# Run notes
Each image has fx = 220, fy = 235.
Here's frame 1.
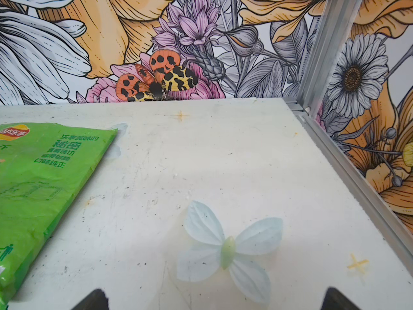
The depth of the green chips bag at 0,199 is 22 cm.
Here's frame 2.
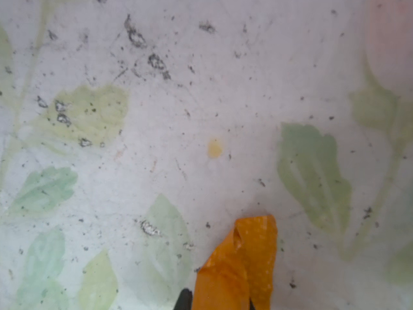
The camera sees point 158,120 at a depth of 11 cm.
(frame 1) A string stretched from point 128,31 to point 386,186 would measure 46 cm.
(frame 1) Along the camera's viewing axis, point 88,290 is 17 cm out.
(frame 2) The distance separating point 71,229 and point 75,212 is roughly 1 cm.
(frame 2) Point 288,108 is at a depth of 10 cm.
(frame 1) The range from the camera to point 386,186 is 31 cm.
